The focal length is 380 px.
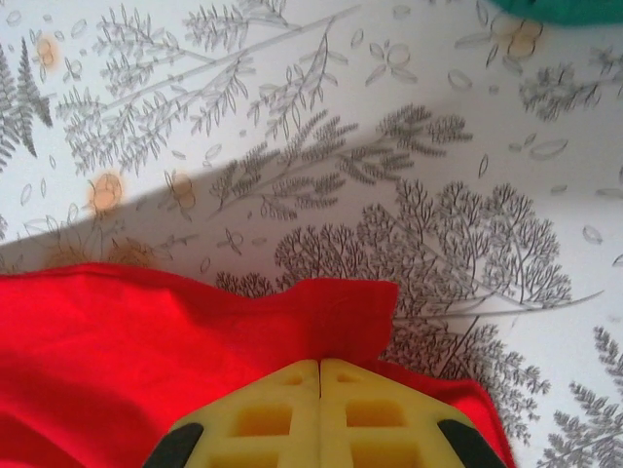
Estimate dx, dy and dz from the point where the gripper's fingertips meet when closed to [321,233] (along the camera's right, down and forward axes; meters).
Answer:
(0.002, -0.036, 0.061)

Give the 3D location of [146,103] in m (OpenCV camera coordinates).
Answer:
(-0.079, -0.061, 0.176)

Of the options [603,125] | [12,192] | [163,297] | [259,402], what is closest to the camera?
[259,402]

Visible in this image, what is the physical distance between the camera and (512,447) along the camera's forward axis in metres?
0.138

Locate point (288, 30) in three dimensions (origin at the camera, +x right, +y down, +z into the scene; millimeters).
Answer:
(-10, -82, 153)

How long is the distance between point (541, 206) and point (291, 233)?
9.3 cm

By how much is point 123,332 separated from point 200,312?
0.155 feet

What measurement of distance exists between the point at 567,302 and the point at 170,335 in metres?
0.147

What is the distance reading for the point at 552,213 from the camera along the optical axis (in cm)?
12.9

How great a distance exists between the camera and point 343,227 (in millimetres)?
152

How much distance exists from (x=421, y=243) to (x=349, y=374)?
75 mm

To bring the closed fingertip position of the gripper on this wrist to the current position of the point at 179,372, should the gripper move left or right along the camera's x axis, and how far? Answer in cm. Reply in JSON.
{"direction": "left", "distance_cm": 5.6}

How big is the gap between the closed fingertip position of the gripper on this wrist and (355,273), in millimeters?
63

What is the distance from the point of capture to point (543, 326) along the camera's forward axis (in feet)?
0.433

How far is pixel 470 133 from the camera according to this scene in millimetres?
135

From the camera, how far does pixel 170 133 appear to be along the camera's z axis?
173 mm

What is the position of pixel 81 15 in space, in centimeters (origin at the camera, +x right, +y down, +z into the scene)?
(-11.5, -10.7, 18.4)

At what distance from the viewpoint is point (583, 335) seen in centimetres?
12.8

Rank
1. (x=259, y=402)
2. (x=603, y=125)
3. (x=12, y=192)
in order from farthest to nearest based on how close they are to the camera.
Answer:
(x=12, y=192) → (x=603, y=125) → (x=259, y=402)

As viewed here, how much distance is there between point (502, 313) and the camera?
136 millimetres

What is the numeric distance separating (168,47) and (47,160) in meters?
0.092

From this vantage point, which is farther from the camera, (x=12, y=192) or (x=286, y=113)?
(x=12, y=192)

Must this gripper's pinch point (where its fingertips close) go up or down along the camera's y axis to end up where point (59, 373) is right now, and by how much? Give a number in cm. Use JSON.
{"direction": "down", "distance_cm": 3.3}

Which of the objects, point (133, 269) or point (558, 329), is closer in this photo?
point (558, 329)

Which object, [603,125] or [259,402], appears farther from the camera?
[603,125]

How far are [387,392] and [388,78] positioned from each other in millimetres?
114

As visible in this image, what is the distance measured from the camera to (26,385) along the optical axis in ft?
0.622
